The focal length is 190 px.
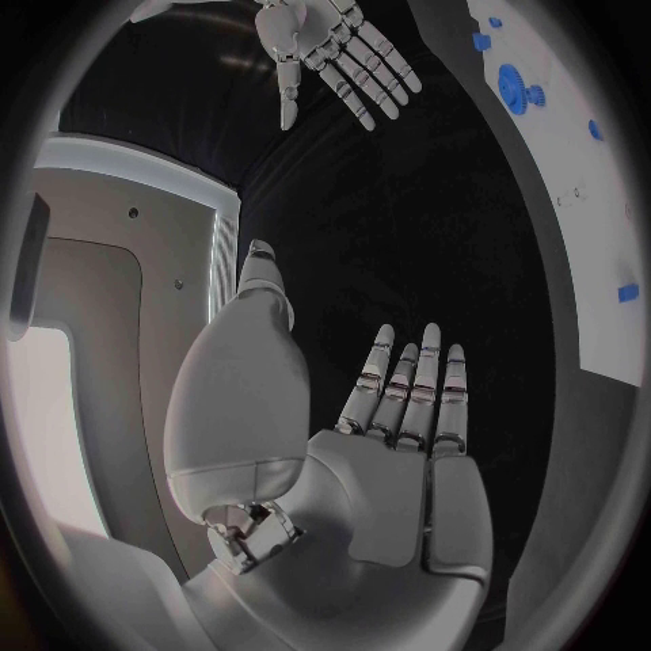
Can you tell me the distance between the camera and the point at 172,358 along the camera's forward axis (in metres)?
1.040

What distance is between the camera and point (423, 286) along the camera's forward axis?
52.7 cm

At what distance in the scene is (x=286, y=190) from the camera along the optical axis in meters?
1.024

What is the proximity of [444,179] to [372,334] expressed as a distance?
507 millimetres

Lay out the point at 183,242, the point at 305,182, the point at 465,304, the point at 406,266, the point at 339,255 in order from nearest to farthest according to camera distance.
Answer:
the point at 465,304 < the point at 406,266 < the point at 339,255 < the point at 305,182 < the point at 183,242

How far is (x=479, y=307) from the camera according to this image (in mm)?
416

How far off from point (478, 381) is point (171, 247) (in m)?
1.873

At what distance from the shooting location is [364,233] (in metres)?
0.668

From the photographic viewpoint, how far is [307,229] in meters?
0.880

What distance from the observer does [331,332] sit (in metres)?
0.757

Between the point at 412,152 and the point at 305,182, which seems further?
the point at 305,182

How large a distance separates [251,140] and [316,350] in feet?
4.540

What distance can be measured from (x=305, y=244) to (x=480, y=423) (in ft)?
2.996

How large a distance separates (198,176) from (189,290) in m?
0.831

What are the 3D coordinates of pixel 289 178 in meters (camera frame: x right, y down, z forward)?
(-0.248, -0.759, 1.014)

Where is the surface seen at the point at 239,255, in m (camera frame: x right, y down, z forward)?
(-0.763, -0.491, 1.425)

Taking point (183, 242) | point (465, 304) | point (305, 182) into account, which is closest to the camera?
point (465, 304)

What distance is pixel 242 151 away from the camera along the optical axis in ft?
3.739

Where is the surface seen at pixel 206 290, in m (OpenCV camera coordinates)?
(-0.998, -0.239, 1.306)

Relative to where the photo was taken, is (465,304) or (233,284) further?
(233,284)

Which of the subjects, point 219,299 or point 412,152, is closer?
point 412,152

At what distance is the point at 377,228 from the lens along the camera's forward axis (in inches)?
24.91

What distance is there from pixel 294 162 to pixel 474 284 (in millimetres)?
1127
